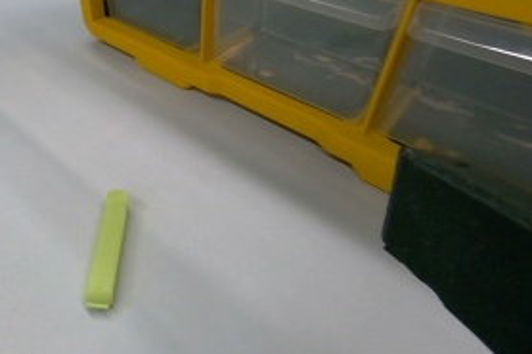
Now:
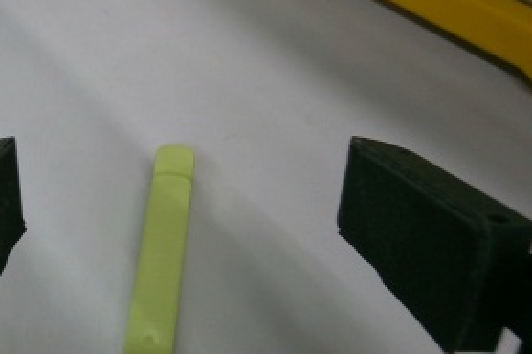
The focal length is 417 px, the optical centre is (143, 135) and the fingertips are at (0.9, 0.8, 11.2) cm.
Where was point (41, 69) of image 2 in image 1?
[36, 156]
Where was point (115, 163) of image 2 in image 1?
[83, 206]
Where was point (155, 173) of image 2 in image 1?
[105, 207]
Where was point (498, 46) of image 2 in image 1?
[306, 132]
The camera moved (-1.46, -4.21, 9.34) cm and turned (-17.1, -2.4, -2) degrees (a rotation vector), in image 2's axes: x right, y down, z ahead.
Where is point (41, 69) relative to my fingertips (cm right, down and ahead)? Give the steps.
Same point in image 1: (36, 156)
Lens distortion: small
With the camera's turn undone = (36, 156) rotated by (17.1, 2.4, 2) degrees = (53, 26)
Parallax in y = 26 - 69 = -43 px
Pixels from centre = 26 - 135 = -109 px
Depth = (focal length * move down - pixels from centre * move ahead) / parallax = (417 * (-4.21) - (-109) * 9.34) / (-43) = (-1755.57 - (-1018.06)) / (-43) = -737.51 / (-43) = 17.2 cm
Right of the camera = (x - centre x) * depth / focal length = (41 - 143) * 17.2 / 417 = -4.2 cm
Down from the camera = (y - centre y) * depth / focal length = (69 - 135) * 17.2 / 417 = -2.7 cm
From the fingertips = (right, down, depth) - fingertips = (-4.2, -2.7, 17.2) - (0.9, 0.8, 11.2) = (-5.1, -3.5, 6.0) cm
Between the fingers? no
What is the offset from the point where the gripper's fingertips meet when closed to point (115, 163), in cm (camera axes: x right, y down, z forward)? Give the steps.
Same point in image 1: (83, 206)
Lens distortion: small
With the camera's turn undone = (83, 206) rotated by (17.1, 2.4, 2) degrees = (101, 79)
Parallax in y = 79 - 163 = -84 px
Pixels from centre = 79 - 135 = -56 px
Depth = (focal length * move down - pixels from centre * move ahead) / parallax = (417 * (-4.21) - (-56) * 9.34) / (-84) = (-1755.57 - (-523.04)) / (-84) = -1232.53 / (-84) = 14.7 cm
Right of the camera = (x - centre x) * depth / focal length = (115 - 143) * 14.7 / 417 = -1.0 cm
Down from the camera = (y - centre y) * depth / focal length = (163 - 135) * 14.7 / 417 = 1.0 cm
From the fingertips = (right, down, depth) - fingertips = (-1.0, 1.0, 14.7) - (0.9, 0.8, 11.2) = (-1.9, 0.2, 3.5) cm
Between the fingers? no
